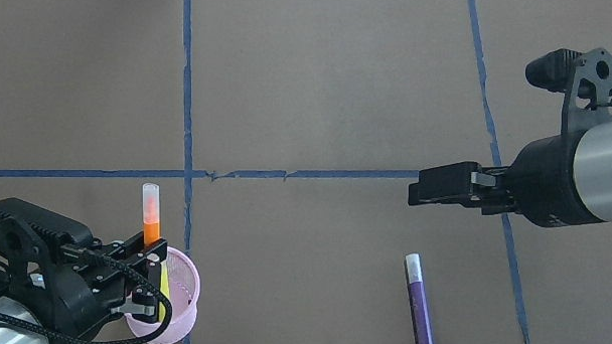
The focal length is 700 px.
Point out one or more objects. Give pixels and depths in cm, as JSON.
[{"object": "purple highlighter pen", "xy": [418, 298], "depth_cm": 83.3}]
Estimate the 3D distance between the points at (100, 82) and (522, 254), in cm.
58.2
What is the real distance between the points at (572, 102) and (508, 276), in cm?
35.7
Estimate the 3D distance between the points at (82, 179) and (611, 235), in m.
0.66
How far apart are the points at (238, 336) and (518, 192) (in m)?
0.36
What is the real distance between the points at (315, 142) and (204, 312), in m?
0.27
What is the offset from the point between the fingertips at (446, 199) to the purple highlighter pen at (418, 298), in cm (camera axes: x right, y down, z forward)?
1.2, 10.6, 13.0
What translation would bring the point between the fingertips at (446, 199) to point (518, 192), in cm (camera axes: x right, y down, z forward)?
1.5, 0.5, -12.8
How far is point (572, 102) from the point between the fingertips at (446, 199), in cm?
17.8
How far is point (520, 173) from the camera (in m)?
0.57
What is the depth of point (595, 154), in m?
0.51
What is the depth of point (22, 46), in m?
0.97
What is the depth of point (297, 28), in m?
0.98
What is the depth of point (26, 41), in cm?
97.3
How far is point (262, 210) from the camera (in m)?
0.89
